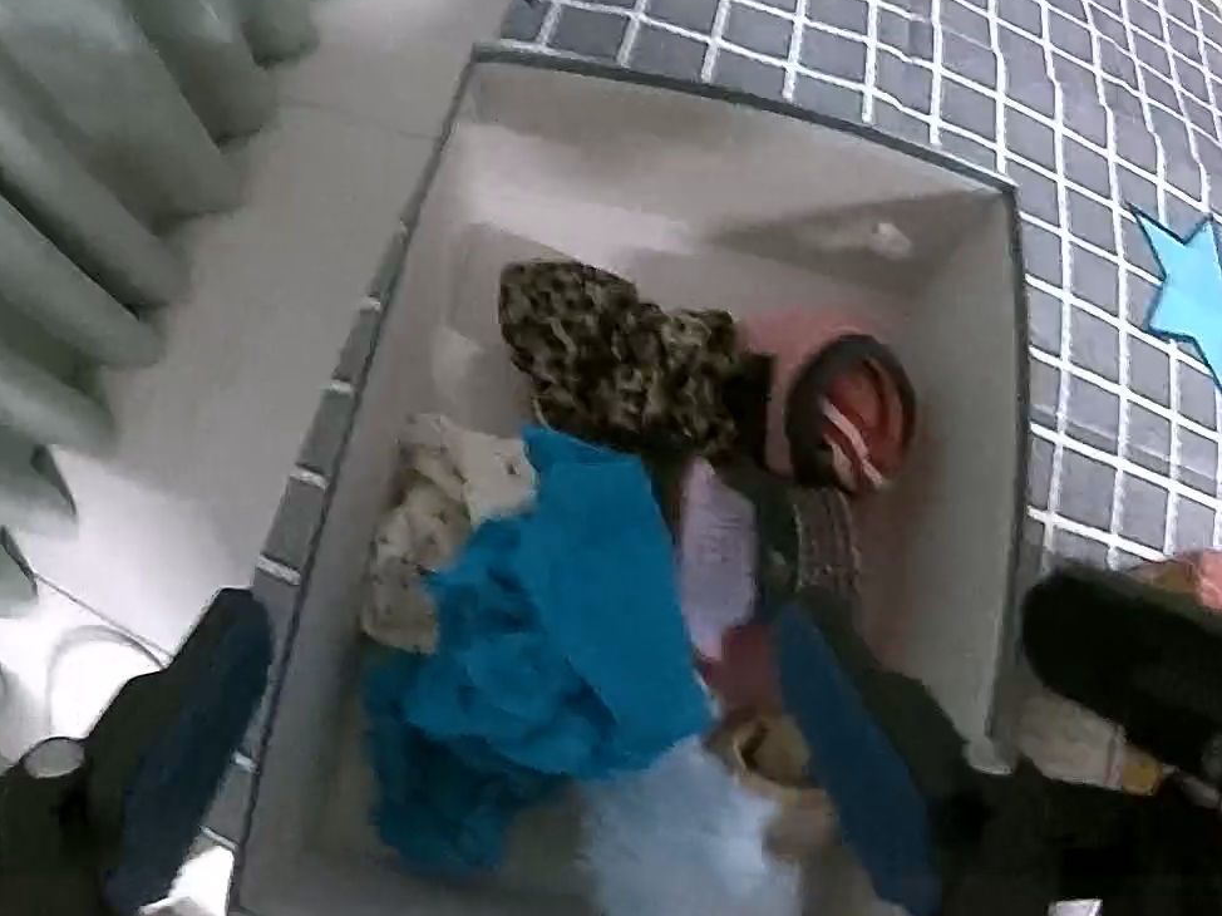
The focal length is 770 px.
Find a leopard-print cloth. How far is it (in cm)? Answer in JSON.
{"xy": [627, 375], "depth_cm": 26.9}
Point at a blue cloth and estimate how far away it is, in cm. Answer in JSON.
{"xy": [557, 670], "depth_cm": 18.3}
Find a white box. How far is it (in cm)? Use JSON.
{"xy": [745, 206], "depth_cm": 30.0}
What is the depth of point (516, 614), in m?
0.192
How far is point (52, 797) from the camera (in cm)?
6.4
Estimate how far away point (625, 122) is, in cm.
26.7
